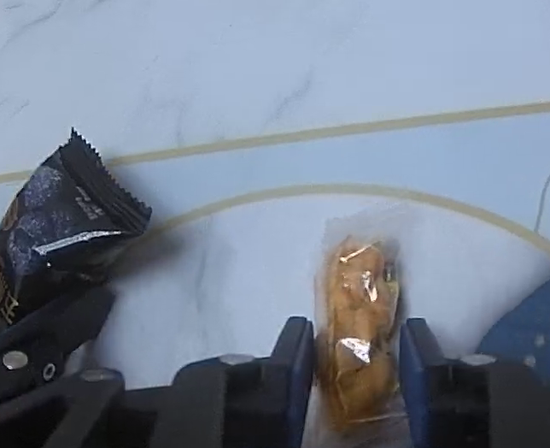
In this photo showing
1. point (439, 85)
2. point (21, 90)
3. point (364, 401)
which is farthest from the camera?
point (21, 90)

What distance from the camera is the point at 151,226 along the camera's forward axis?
0.21m

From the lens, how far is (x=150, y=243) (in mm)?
207

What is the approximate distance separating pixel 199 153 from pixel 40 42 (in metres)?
0.12

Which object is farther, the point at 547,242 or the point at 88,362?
the point at 88,362

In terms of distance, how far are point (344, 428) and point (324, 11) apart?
0.483 feet

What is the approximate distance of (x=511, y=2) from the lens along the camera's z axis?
7.98 inches

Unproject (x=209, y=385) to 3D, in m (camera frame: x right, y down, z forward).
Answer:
(-0.010, 0.023, 0.088)

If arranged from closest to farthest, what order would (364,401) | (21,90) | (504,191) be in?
(364,401) < (504,191) < (21,90)

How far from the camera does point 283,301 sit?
0.605ft

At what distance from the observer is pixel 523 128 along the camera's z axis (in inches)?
7.19

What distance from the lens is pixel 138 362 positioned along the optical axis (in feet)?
0.63

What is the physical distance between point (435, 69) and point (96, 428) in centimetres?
16.3

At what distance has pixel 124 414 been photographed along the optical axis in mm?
89

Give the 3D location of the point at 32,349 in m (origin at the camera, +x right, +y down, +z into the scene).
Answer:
(-0.068, 0.035, 0.166)

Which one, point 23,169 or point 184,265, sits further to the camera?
point 23,169

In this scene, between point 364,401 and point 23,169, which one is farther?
point 23,169

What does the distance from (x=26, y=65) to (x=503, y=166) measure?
0.21m

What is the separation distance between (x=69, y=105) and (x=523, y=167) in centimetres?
17.4

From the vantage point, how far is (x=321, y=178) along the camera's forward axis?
0.20 meters

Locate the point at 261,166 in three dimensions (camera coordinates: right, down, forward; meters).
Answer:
(-0.004, -0.019, 0.206)

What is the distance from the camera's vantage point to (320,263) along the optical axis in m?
0.19

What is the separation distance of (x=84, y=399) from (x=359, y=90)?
15.0 cm
